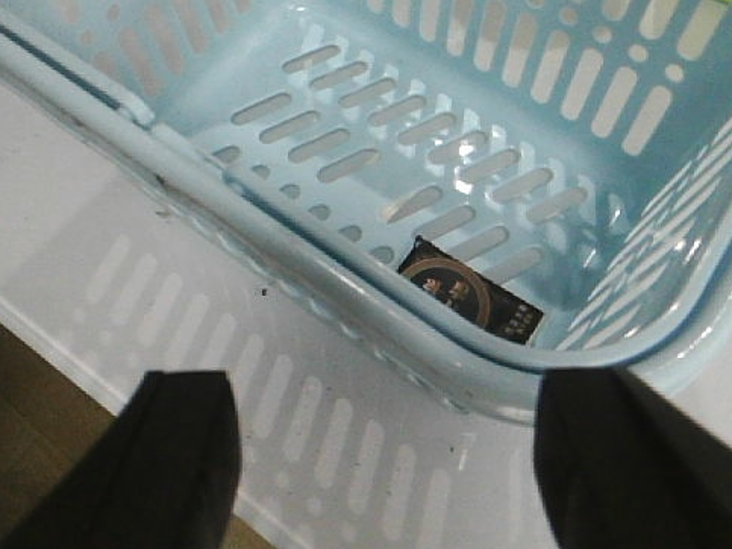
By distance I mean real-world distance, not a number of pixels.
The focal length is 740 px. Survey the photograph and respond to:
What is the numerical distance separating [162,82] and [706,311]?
0.323m

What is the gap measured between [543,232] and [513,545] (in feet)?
0.525

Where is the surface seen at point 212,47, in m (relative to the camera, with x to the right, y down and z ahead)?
(-0.091, -0.134, 0.437)

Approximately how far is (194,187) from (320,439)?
7.61 inches

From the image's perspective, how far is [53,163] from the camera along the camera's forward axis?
1.438 ft

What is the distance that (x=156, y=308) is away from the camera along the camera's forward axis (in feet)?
1.326

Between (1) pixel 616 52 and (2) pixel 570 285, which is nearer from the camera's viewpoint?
(1) pixel 616 52

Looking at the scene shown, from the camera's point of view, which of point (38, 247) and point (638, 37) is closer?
point (638, 37)

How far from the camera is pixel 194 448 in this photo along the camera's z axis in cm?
9.6

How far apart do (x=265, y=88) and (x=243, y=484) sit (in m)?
0.228

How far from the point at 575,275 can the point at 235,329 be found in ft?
0.602

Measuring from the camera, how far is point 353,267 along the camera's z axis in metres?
0.208

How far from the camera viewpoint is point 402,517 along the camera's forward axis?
0.364 meters

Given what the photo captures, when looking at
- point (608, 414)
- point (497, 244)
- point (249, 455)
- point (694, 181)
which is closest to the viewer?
point (608, 414)

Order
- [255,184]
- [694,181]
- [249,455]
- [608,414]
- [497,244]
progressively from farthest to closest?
[497,244]
[249,455]
[694,181]
[255,184]
[608,414]

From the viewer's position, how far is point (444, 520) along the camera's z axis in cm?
36.3

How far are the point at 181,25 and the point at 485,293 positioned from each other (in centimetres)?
22.0

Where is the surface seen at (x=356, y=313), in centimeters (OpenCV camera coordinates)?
(-0.3, 1.1, 20.7)

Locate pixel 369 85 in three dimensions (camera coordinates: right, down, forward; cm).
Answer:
(0.2, -11.5, 45.0)

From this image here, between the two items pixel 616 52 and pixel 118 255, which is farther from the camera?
pixel 118 255

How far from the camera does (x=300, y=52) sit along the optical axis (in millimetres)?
459

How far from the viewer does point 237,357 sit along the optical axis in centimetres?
39.3

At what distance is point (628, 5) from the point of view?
1.091ft
